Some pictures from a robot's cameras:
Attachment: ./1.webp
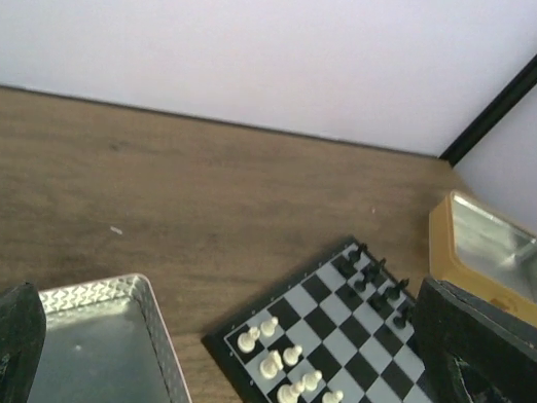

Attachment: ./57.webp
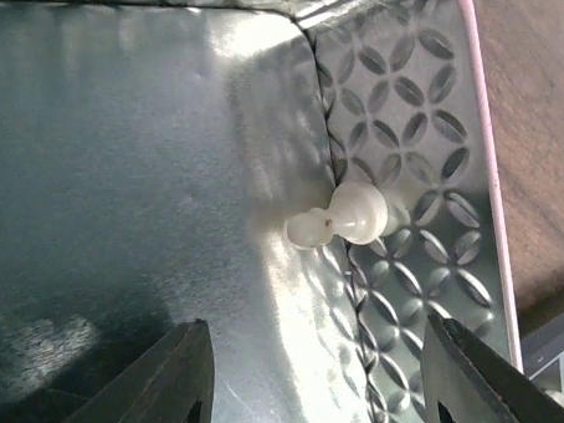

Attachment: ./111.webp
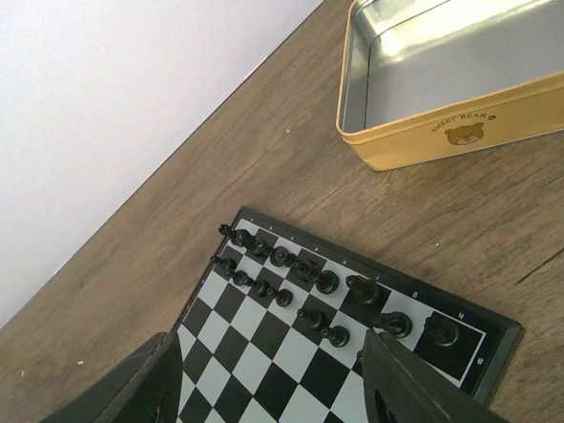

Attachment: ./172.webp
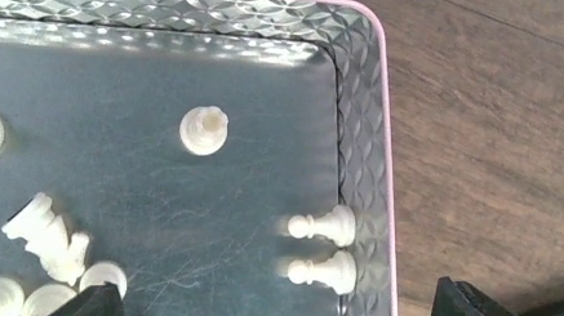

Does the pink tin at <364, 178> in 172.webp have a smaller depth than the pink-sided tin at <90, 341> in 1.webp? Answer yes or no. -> yes
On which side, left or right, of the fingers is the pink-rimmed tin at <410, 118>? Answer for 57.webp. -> right
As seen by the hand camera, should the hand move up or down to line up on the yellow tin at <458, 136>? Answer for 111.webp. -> up
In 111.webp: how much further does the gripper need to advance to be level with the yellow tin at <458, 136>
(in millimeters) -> ~211 millimetres
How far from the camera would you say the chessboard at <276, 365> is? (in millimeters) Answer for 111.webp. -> ~301 millimetres
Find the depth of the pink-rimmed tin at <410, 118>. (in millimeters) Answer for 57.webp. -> ~108 millimetres
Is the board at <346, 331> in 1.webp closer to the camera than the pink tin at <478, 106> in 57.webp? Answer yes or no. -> no
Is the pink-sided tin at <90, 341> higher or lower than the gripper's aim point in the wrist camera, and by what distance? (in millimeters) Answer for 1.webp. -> 239 millimetres down
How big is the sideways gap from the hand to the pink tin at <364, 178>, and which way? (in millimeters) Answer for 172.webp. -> 31 millimetres right
